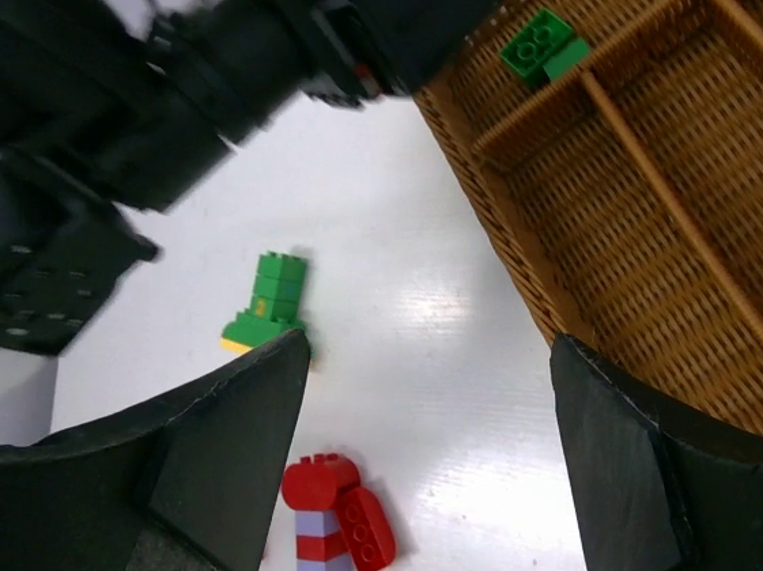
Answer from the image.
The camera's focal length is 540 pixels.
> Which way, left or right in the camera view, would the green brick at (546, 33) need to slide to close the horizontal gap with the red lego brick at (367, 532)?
left
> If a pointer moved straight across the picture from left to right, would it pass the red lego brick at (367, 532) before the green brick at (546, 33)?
yes
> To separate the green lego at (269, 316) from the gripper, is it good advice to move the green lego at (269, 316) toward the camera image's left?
yes
